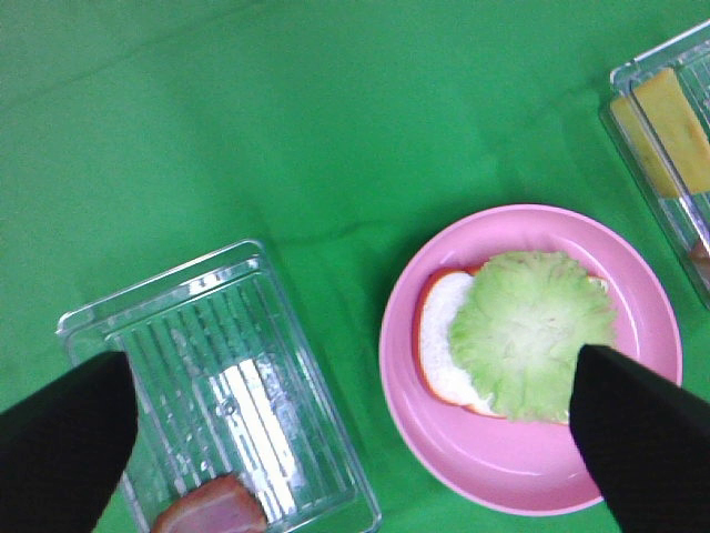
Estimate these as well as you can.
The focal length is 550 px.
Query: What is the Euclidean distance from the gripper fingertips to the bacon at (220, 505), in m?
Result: 0.297
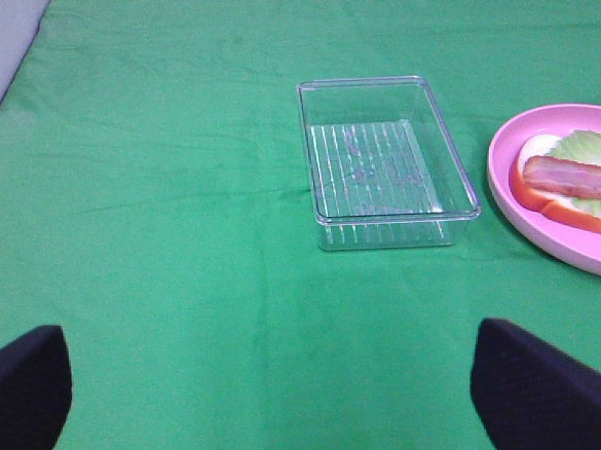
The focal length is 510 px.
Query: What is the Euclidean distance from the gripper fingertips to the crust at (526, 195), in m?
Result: 0.417
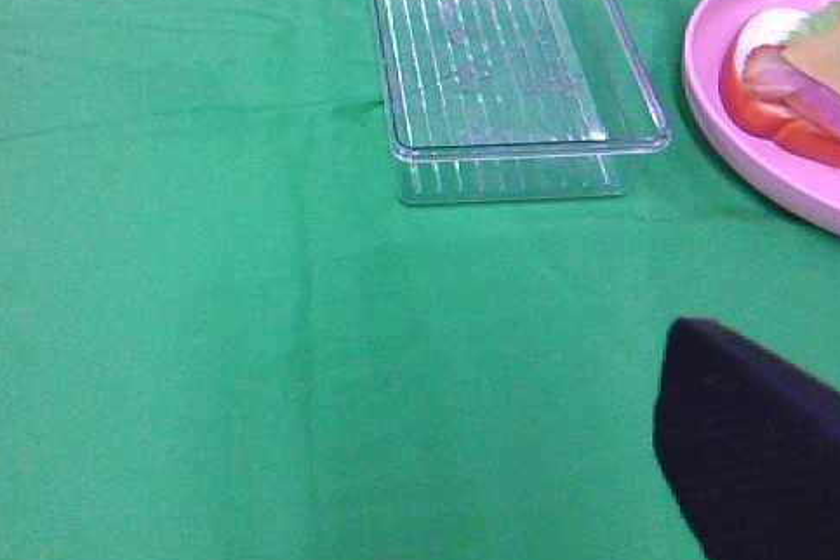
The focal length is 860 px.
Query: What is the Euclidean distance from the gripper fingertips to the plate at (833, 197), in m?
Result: 0.413
